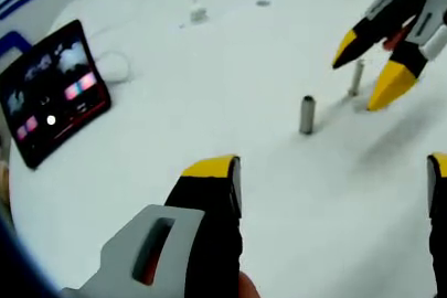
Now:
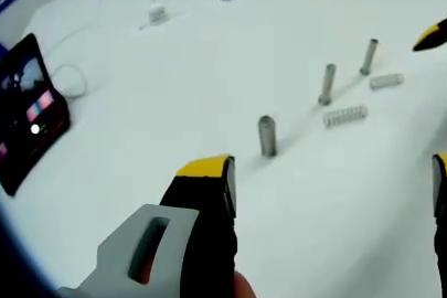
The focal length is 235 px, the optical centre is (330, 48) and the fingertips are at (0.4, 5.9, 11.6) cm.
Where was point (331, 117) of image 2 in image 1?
[359, 106]
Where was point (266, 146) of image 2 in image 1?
[304, 124]
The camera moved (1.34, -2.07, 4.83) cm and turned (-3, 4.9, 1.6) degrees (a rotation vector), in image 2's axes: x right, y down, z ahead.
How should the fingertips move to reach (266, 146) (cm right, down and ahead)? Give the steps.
Same point in image 1: (304, 124)
Lens distortion: too large to triangulate
Estimated depth ≈ 20.3 cm
Right of the camera ≈ -6.1 cm
Down from the camera ≈ 9.3 cm
From the fingertips = (right, down, depth) − fingertips = (-6.1, 9.3, 20.3) − (0.4, 5.9, 11.6) = (-6.5, 3.4, 8.7) cm
Between the fingers? no
